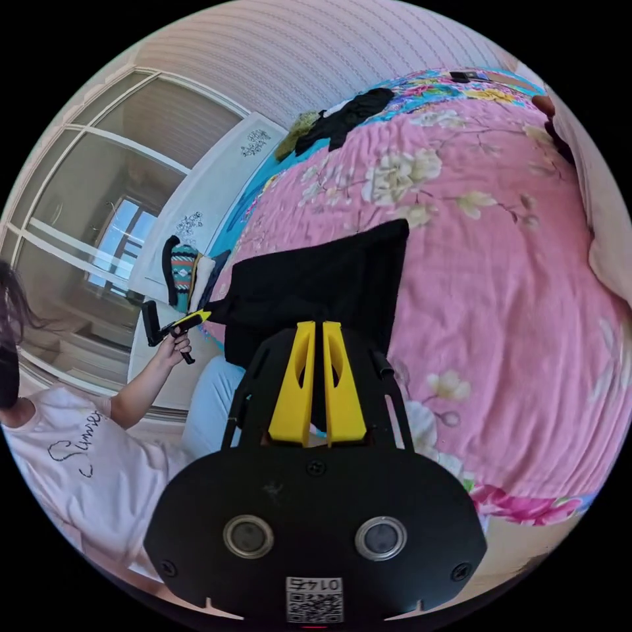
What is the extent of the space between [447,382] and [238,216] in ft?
4.750

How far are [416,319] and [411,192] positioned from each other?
0.236 metres

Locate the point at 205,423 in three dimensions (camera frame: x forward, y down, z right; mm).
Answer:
(439, 295, -330)

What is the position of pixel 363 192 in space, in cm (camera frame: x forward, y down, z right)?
(34.8, -29.4, 10.4)

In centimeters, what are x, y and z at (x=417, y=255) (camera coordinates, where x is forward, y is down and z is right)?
(21.8, -9.1, 13.4)

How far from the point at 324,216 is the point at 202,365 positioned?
1640 millimetres

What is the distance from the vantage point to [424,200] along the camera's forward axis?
0.752 feet

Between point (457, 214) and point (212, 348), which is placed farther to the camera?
point (212, 348)

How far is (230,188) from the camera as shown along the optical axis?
122.3 cm

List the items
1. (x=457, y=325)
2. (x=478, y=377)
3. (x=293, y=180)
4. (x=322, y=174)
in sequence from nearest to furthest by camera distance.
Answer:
(x=478, y=377), (x=457, y=325), (x=322, y=174), (x=293, y=180)

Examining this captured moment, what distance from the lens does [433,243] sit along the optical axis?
205mm

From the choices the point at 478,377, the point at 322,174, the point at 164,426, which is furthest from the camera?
the point at 164,426

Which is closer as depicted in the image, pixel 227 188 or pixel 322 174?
pixel 322 174

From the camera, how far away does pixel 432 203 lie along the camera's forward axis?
0.709ft

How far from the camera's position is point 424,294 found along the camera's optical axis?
0.199m

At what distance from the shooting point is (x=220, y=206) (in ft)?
3.984

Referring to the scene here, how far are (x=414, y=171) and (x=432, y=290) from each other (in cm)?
27.1

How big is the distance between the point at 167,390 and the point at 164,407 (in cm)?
18.8

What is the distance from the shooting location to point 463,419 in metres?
0.134

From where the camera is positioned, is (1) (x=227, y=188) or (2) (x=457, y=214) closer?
(2) (x=457, y=214)

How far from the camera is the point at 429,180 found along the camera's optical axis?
0.230m

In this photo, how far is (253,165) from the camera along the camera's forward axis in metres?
1.276

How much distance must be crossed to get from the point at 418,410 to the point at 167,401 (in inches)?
77.60
